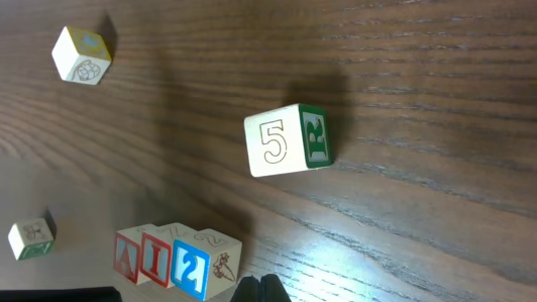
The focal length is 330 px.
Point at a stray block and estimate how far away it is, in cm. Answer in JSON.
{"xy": [30, 236], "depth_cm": 33.9}
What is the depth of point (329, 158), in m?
0.162
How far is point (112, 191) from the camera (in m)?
0.280
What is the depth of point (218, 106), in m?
0.204
